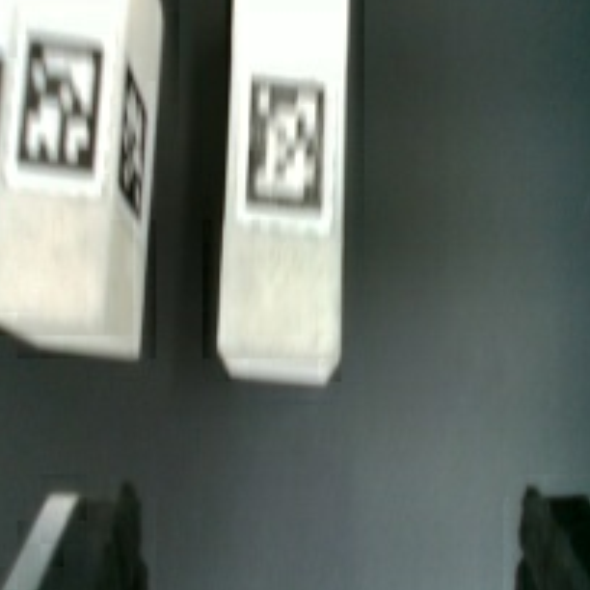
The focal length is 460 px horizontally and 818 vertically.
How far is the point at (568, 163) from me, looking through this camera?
Roughly 15.1 centimeters.

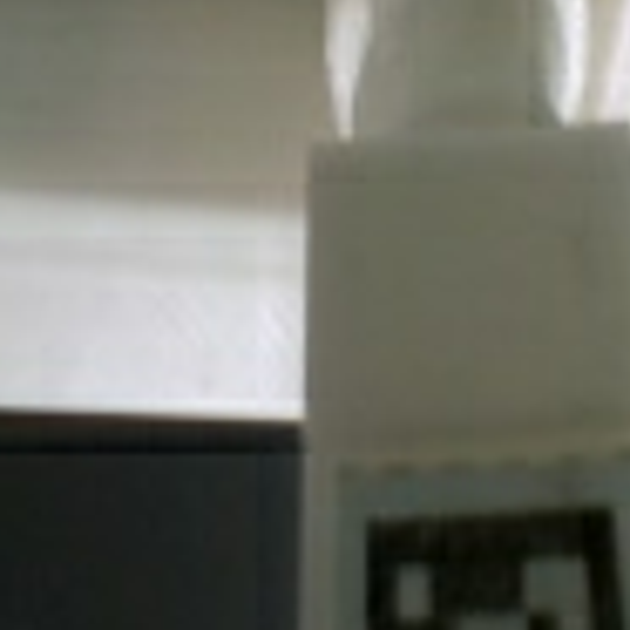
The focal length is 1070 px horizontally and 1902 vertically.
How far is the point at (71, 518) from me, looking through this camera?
Roughly 22.7 centimeters.

